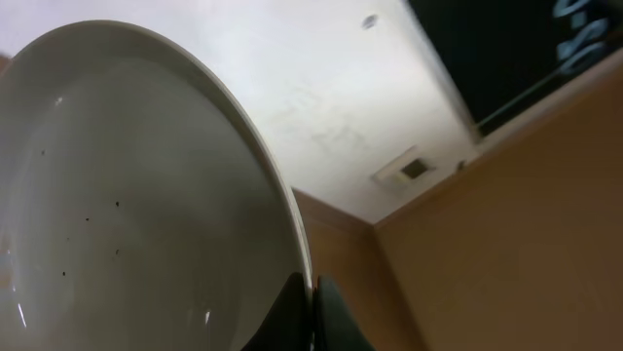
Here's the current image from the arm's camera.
measured distance the spot at pixel x=103, y=146 to the plate at x=126, y=214: 1.2 inches.
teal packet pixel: Not in the image.
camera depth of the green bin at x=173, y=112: Green bin not visible.
Euclidean distance the spot at pixel x=442, y=293 to the spot at pixel x=436, y=270: 2.3 inches.
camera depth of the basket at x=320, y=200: Basket not found.
